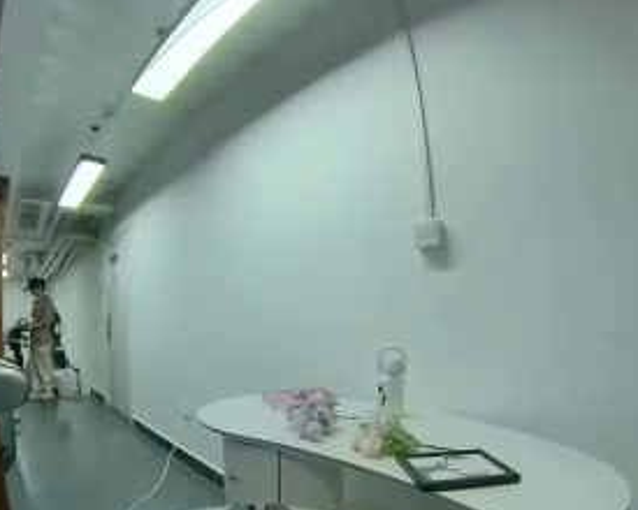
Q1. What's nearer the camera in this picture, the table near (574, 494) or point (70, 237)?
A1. The table near (574, 494).

